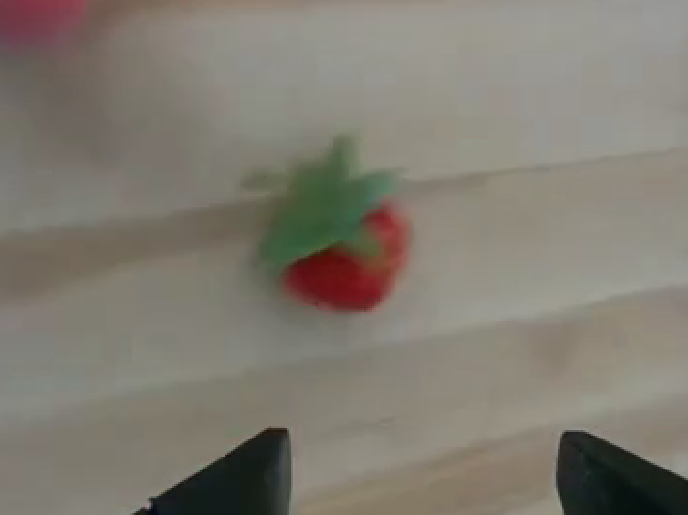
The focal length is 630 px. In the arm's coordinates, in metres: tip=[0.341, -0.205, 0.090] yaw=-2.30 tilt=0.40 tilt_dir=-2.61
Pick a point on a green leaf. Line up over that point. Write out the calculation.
Green leaf: pixel (309, 221)
Spot straight below the gripper: (300, 298)
Gap right in the picture ≈ 0.004 m
Gap up in the picture ≈ 0.021 m
Picture right, in the arm's axes = (cos(yaw), sin(yaw)) = (cos(-2.30), sin(-2.30)) = (-0.666, -0.746)
Picture up, in the arm's axes = (-sin(yaw), cos(yaw)) = (0.746, -0.666)
Move = gap right × picture right + gap up × picture up = 0.004 × (-0.666, -0.746) + 0.021 × (0.746, -0.666) = (0.013, -0.017) m
Goal = tip + move = (0.341, -0.205) + (0.013, -0.017) = (0.354, -0.222) m
Length of the move = √(0.013² + (-0.017)²) = 0.021 m
Lined up before the move (within 0.02 m)? 0.021 ≥ 0.02, so no
